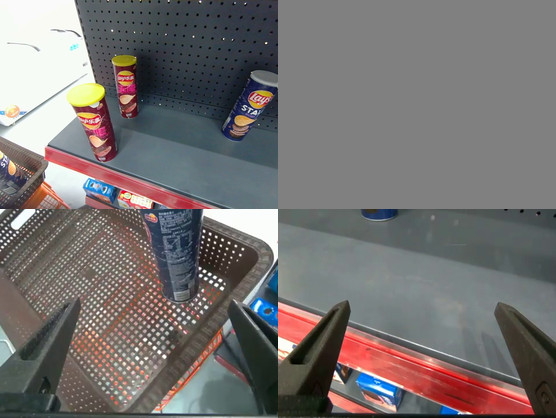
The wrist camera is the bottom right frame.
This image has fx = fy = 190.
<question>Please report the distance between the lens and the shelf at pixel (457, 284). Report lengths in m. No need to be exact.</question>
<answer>0.21</answer>
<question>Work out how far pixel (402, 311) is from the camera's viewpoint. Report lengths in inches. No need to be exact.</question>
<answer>7</answer>
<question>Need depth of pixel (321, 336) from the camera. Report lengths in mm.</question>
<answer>90</answer>
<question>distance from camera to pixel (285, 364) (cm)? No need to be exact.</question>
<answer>7</answer>
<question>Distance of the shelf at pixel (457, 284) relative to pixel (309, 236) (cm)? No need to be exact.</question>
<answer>22</answer>
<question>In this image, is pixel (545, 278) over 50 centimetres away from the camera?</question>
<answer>No.</answer>
